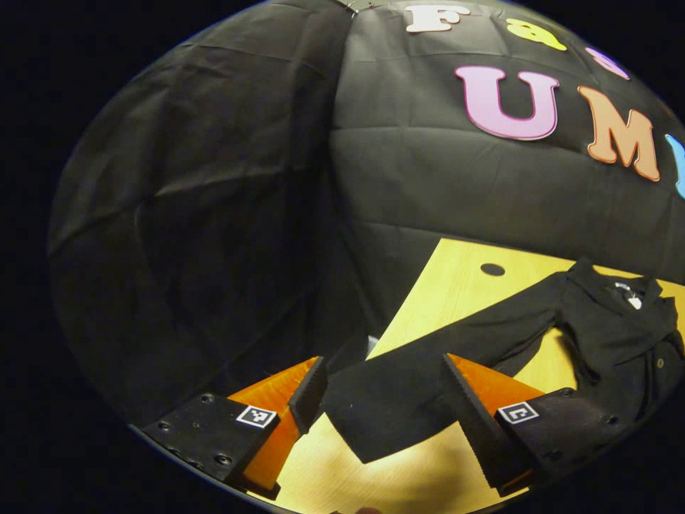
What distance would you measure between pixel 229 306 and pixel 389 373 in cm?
33.4

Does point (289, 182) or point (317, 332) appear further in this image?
point (317, 332)

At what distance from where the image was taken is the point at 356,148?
636 millimetres

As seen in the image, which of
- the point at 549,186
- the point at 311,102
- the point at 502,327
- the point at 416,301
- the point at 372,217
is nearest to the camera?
the point at 502,327

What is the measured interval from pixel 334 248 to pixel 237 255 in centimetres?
39.9

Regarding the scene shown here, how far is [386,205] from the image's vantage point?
2.188ft

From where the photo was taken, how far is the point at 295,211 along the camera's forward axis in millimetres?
536

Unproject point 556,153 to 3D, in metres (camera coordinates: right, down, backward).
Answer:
(0.537, -0.319, -0.322)

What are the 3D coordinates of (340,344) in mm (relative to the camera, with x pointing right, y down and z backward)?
(-17, 386, -825)

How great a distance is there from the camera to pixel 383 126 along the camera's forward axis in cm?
56.5

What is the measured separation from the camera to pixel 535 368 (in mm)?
151

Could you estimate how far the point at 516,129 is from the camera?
367 millimetres

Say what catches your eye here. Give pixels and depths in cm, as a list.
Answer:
- light wooden table (452,285): 33.4 cm

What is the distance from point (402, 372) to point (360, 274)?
0.647m

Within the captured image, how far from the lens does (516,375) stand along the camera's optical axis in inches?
6.07

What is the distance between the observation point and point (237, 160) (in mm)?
363

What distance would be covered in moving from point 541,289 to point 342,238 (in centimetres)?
62.9

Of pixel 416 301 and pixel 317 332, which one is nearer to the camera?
pixel 416 301
